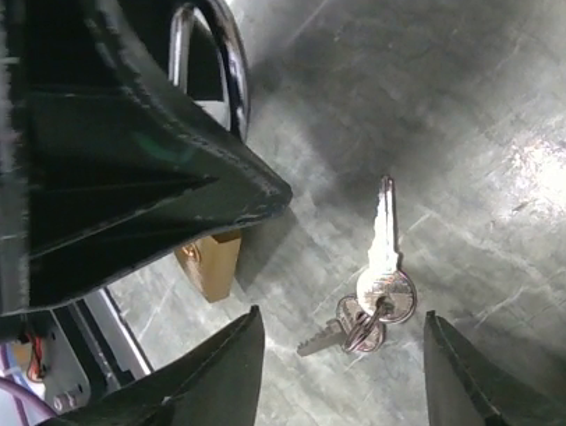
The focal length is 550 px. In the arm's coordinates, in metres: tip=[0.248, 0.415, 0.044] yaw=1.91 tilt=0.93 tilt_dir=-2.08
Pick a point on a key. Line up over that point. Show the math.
Key: at (384, 278)
Where the gripper would land: (401, 304)
Error right in the picture ~ -0.007 m
Error up in the picture ~ 0.007 m
Picture right, in the arm's axes = (cos(yaw), sin(yaw)) = (cos(1.91), sin(1.91)) = (-0.333, 0.943)
Picture up, in the arm's axes = (-sin(yaw), cos(yaw)) = (-0.943, -0.333)
Move = error right * picture right + error up * picture up = -0.007 * (-0.333, 0.943) + 0.007 * (-0.943, -0.333) = (-0.004, -0.009) m
Goal = tip + move = (0.248, 0.415) + (-0.004, -0.009) = (0.244, 0.406) m
Length of the move = sqrt((-0.004)**2 + (-0.009)**2) = 0.010 m
Lined up already (within 0.02 m)? 0.010 < 0.02, so yes
